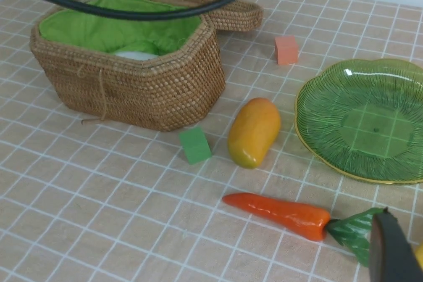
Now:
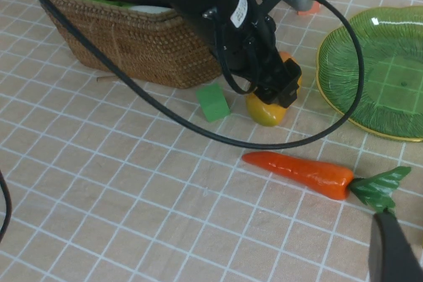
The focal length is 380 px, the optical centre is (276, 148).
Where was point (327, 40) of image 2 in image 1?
[305, 88]
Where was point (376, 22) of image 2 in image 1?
[349, 73]
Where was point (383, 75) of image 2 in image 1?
[357, 121]
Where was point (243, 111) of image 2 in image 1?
[224, 153]
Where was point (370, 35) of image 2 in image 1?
[345, 84]
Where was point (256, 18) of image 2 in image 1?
moved
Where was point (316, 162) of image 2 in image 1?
[294, 204]
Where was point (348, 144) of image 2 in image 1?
[325, 186]
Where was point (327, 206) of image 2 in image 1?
[305, 247]
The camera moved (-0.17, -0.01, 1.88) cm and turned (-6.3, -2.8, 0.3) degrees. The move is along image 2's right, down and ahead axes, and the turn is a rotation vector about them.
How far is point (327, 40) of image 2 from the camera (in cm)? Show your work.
Match in image 1: (305, 88)
Lens distortion: small
With the camera's turn undone = (305, 88) rotated by (6.3, 2.8, -0.3) degrees = (324, 44)
Disparity in y = 44 - 40 = 4 px, too small to triangulate
Depth by eye ≈ 54.7 cm
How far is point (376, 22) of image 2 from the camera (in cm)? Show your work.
Match in image 1: (349, 73)
Lens distortion: small
With the camera's turn undone = (349, 73) rotated by (6.3, 2.8, -0.3) degrees = (370, 27)
Disparity in x = 370 - 376 = -6 px, too small to triangulate
Depth by eye ≈ 56.9 cm
